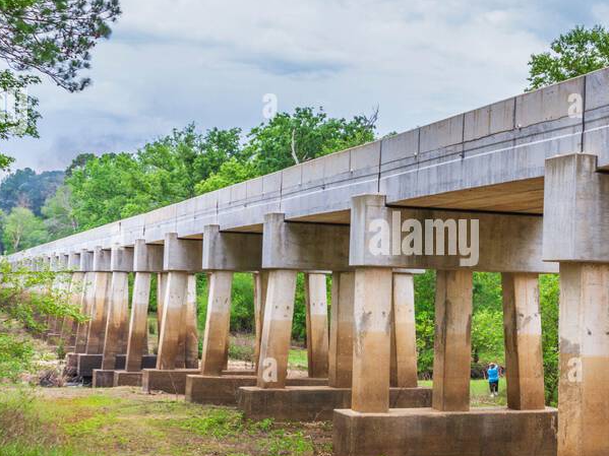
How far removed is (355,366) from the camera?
703 inches

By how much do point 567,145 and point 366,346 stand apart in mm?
6418

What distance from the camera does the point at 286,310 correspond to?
24.3 m

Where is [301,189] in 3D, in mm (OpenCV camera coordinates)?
(-46, -835, 22340)

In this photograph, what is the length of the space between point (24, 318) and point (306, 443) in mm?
6946

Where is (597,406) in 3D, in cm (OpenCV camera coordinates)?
(352, 215, 1180)

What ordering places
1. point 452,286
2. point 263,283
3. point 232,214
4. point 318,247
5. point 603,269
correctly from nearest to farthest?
point 603,269
point 452,286
point 318,247
point 232,214
point 263,283

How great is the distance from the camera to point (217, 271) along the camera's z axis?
96.5ft

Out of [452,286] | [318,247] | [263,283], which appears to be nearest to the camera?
[452,286]

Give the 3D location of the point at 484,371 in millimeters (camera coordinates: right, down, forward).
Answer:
(6880, 5490, 38077)

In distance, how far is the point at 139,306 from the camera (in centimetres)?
3783

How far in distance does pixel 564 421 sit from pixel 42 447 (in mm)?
8106

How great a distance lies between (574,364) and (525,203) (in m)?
5.15

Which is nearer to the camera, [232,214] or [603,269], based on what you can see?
[603,269]

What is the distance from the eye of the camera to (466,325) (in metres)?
18.6

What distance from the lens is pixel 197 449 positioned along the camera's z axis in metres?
19.6

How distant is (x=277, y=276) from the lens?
77.4ft

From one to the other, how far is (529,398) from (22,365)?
8.79 metres

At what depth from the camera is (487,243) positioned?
58.9 feet

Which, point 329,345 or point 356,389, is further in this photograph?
point 329,345

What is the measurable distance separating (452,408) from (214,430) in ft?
22.1

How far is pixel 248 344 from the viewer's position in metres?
48.9

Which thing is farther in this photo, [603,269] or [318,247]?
[318,247]
